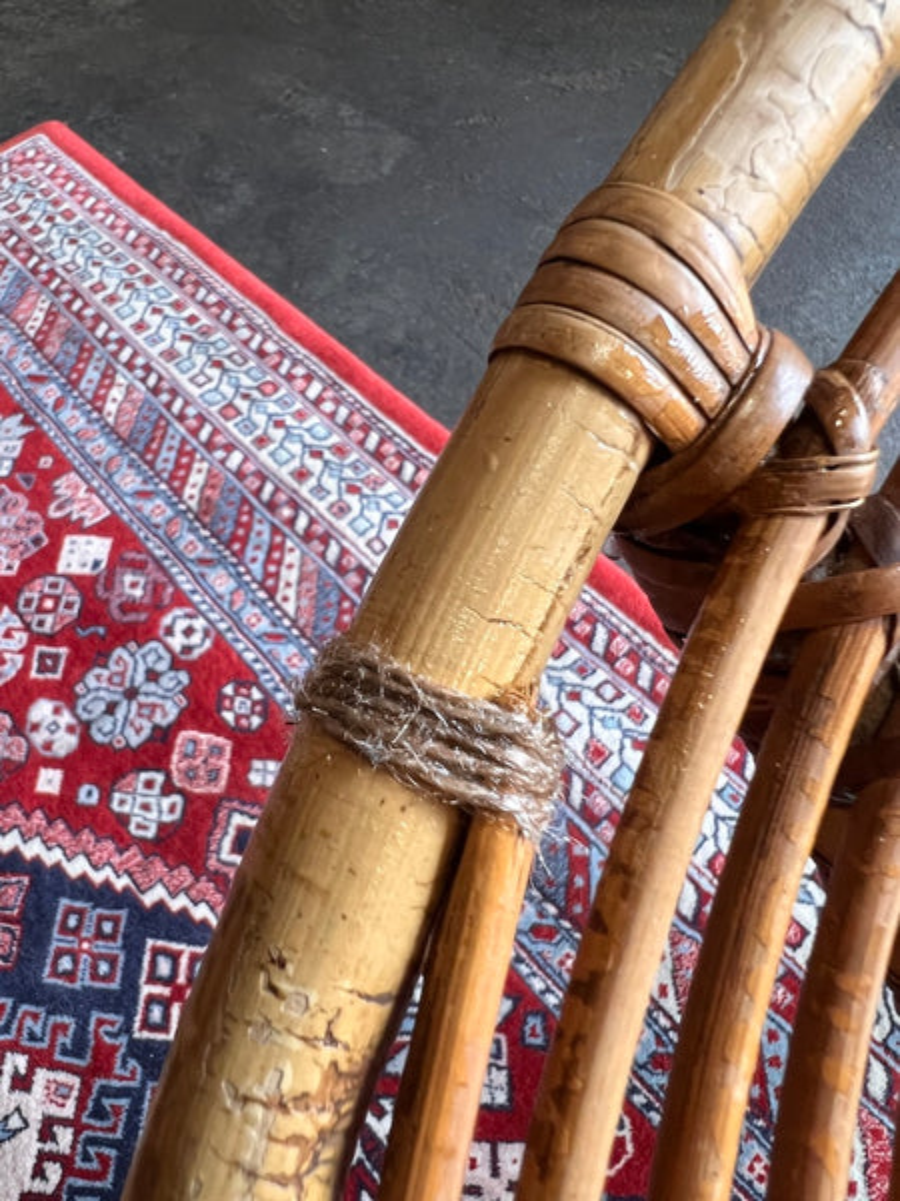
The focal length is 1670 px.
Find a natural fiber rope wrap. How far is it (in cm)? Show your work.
Location: (437, 735)
Endpoints: (309, 673), (555, 795)
Size in pixels = √((555 - 309)² + (795 - 673)²) = 275 px
Actual size ≈ 4.6 cm
Distance = focal length · actual size / size in pixels = 1670 · 4.6 / 275 = 27.9 cm
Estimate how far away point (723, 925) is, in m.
0.333
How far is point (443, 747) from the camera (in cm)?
27.5
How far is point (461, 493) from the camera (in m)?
0.282
